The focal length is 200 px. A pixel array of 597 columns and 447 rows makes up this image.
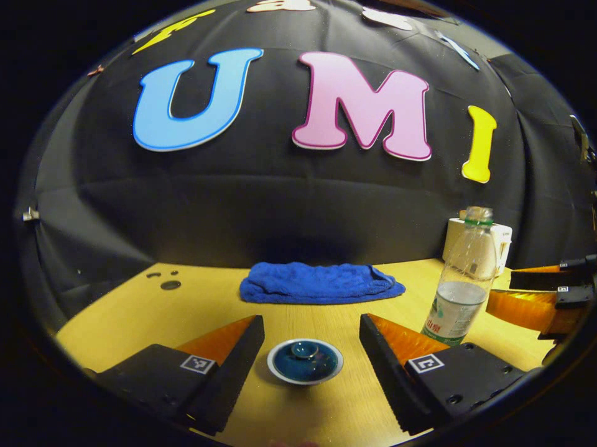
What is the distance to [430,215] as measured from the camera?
463 millimetres

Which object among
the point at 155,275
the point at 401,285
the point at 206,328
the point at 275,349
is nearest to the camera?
the point at 275,349

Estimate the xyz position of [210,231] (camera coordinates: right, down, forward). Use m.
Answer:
(-0.222, 0.021, 0.466)

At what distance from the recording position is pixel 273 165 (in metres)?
0.406

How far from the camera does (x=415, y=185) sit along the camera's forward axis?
0.431 metres

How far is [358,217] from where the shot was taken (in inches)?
18.18

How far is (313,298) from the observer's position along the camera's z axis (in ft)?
1.193

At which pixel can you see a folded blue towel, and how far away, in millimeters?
(318, 282), 424 millimeters

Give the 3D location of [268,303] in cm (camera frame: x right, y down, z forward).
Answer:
(-6.1, 18.3, 36.9)

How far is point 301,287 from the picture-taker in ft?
1.312

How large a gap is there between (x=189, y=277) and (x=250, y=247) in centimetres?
19.9

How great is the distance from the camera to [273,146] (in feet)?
1.281

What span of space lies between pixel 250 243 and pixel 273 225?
0.274 ft

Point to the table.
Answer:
[113,310]

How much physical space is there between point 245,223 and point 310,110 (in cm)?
32.6

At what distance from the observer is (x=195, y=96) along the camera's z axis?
31.6 centimetres

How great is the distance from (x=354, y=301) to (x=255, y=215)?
30.4cm

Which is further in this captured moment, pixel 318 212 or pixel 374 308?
pixel 318 212

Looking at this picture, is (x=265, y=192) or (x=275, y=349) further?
(x=265, y=192)

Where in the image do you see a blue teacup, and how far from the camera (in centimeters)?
(305, 361), 16.2 centimeters
